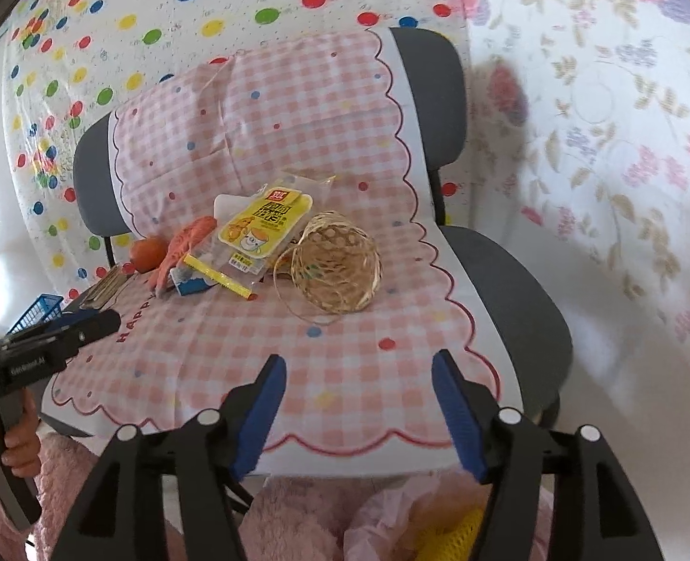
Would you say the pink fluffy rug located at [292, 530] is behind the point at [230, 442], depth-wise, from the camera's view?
Yes.
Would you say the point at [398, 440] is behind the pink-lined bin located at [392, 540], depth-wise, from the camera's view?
No.
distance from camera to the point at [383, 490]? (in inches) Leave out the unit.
11.7
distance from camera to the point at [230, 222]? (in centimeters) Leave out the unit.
36.5
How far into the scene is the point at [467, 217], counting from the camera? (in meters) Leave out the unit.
0.800
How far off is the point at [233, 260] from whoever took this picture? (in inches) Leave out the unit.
13.0
